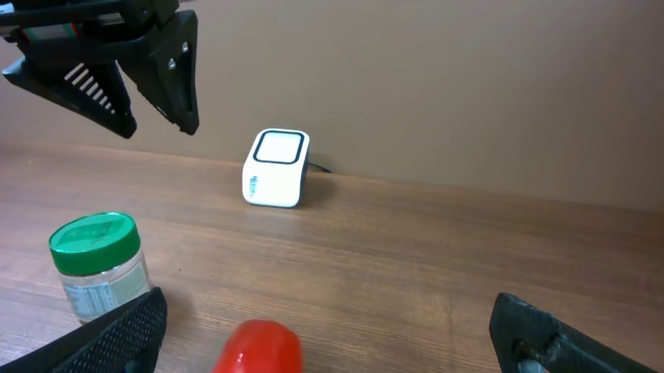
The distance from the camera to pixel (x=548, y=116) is 54.3 centimeters.
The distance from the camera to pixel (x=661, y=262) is 44.2 centimeters.
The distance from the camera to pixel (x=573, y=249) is 45.8 centimeters.
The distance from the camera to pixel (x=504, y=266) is 41.3 centimeters.
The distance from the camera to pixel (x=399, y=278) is 38.4 centimeters.
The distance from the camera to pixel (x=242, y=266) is 38.9 centimeters.
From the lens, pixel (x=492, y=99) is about 54.7 centimeters away.
